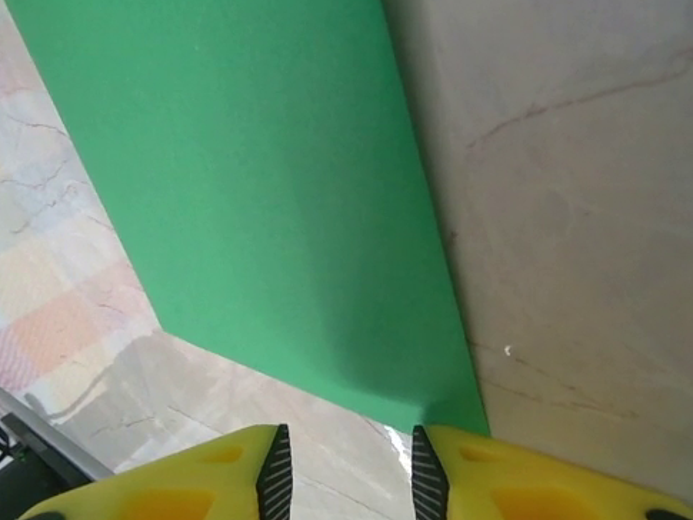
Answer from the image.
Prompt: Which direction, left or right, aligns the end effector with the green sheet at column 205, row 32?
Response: I'd say left.

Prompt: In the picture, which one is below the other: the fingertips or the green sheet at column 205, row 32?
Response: In the picture, the fingertips are below the green sheet at column 205, row 32.

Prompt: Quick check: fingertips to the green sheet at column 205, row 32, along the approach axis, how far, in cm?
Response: The green sheet at column 205, row 32: 1.3 centimeters.

